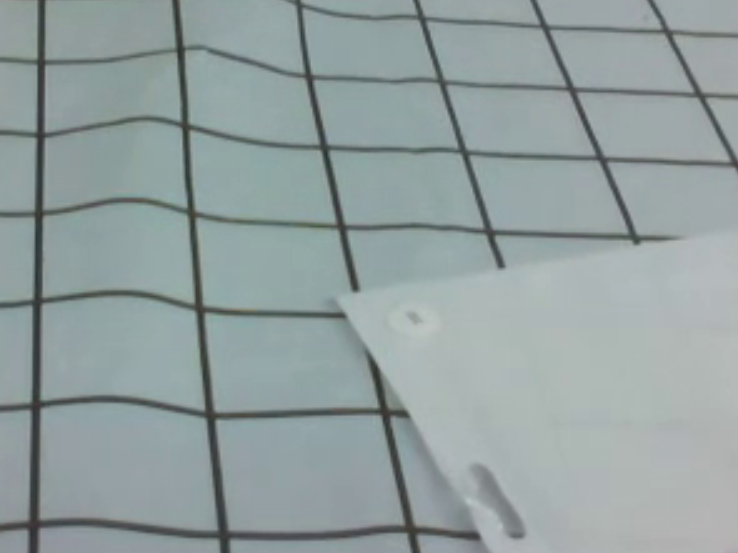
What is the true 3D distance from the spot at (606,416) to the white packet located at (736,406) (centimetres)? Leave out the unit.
4.2
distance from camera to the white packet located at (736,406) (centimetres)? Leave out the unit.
46.9
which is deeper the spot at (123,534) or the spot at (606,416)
spot at (606,416)
